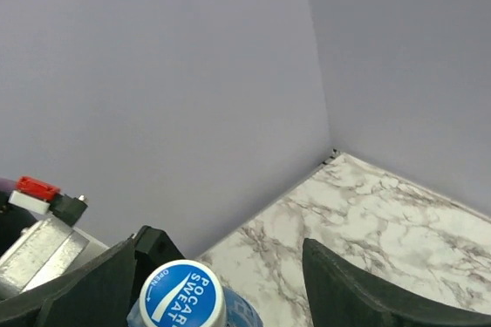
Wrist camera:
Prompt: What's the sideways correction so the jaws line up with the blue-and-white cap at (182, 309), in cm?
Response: left 1.1 centimeters

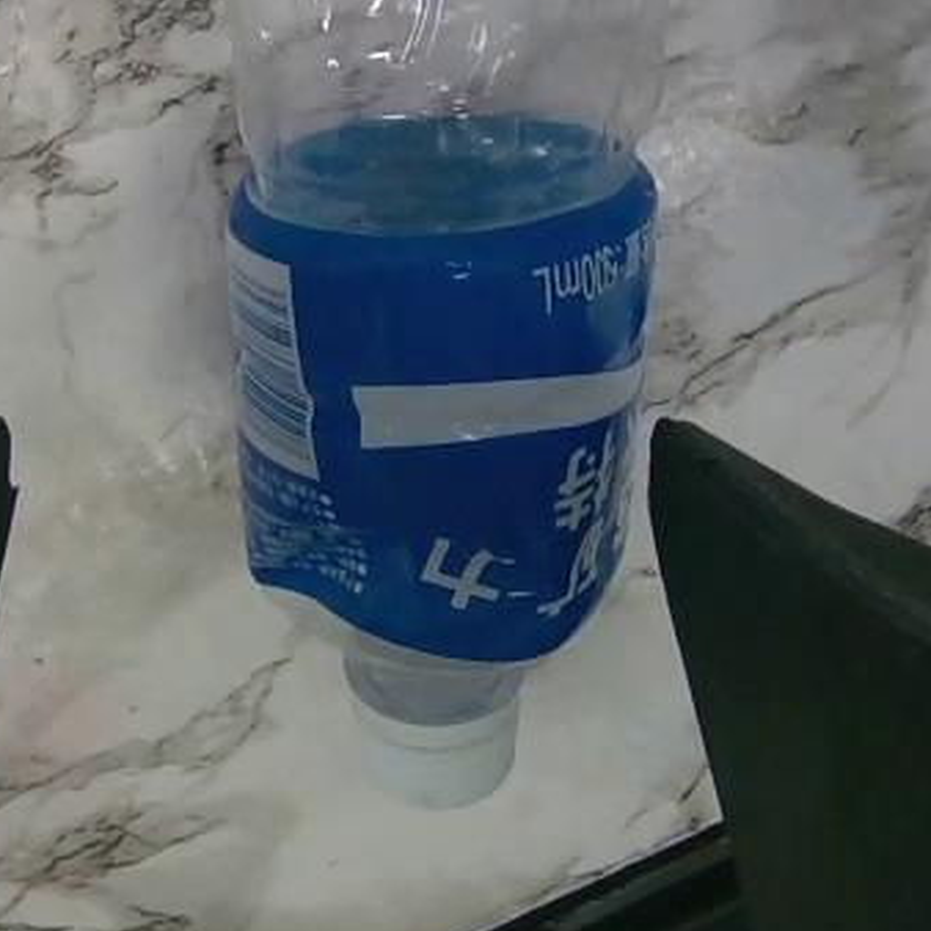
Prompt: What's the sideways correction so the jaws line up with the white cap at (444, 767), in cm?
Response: right 1.9 centimeters

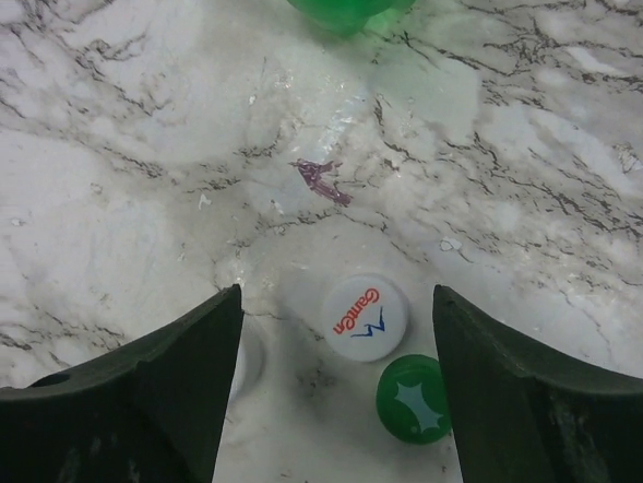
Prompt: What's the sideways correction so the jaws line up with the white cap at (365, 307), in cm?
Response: right 1.0 centimeters

